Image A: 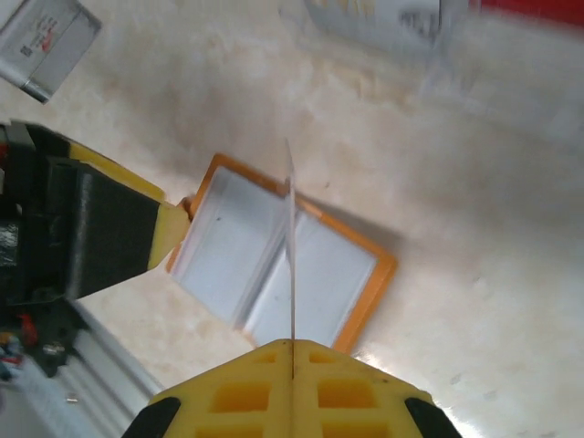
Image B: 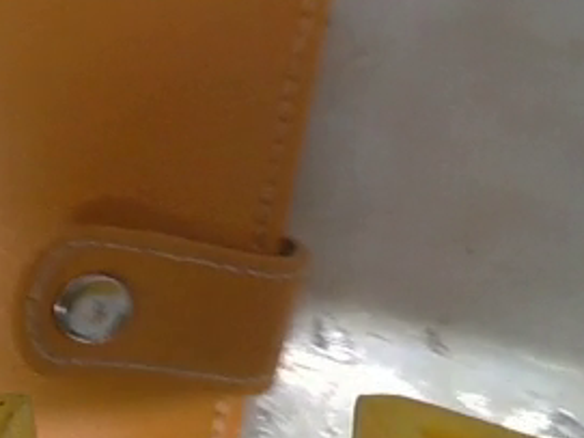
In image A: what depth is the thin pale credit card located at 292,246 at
9.1 inches
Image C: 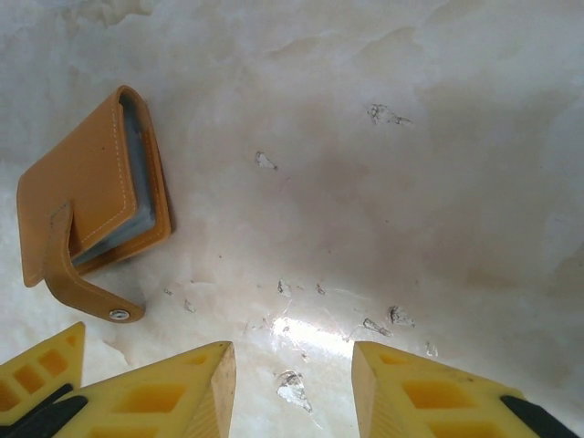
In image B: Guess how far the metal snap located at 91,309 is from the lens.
4.5 inches
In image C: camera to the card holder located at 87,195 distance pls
6.6 inches
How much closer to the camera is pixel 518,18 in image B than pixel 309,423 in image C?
0.9 inches
